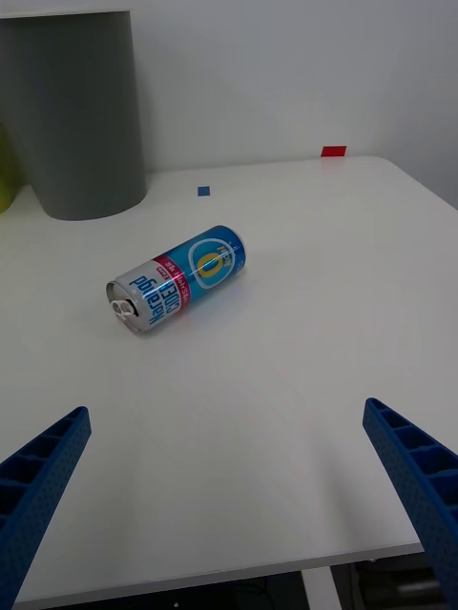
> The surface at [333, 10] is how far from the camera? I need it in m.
0.542
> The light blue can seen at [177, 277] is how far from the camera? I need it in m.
0.325
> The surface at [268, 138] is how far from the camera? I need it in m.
0.650
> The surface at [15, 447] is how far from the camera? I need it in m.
0.250
